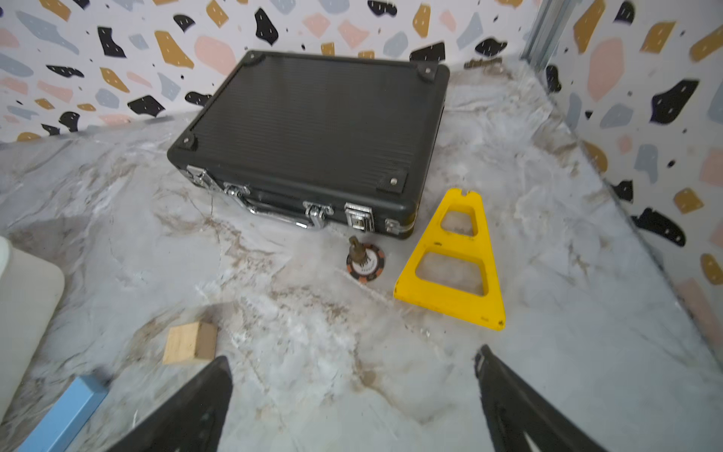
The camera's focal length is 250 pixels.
Query: After rotating the image 180 degrees, would the wooden cube seen at (192, 339) be shown higher than the blue block seen at (66, 418)?
Result: no
Query: From the camera's viewpoint, should the poker chip seen at (365, 272) be moved left or right to close the sideways gap to the wooden cube seen at (192, 339)?
Result: left
Query: If someone pokes the left side of the wooden cube seen at (192, 339) from the camera's perspective, does it slide closer or farther with respect to the poker chip seen at (365, 272)?
Result: closer
Query: On a round trip from its current spot to the blue block seen at (66, 418) and back, does the gripper's return leg head left in the camera view?
Result: no
